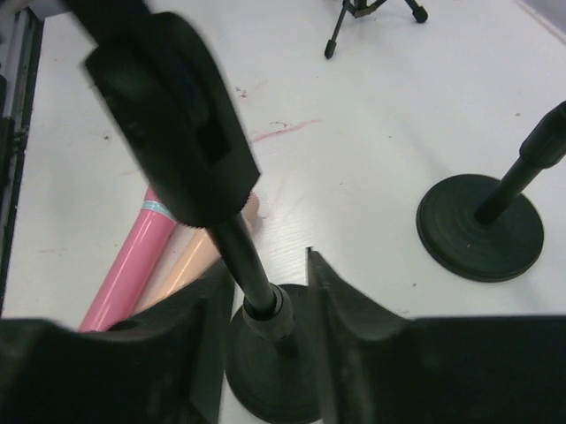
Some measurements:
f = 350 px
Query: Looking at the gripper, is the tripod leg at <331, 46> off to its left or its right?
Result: right
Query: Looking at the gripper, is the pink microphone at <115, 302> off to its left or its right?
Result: left
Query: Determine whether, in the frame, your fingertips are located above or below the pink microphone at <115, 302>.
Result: above
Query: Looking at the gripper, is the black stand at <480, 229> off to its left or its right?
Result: right
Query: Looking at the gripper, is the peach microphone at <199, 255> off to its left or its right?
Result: left
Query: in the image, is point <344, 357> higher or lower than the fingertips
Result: lower
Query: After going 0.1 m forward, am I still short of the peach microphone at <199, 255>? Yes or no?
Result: no
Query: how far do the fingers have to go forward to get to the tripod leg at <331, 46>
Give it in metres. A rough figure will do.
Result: 0.39 m
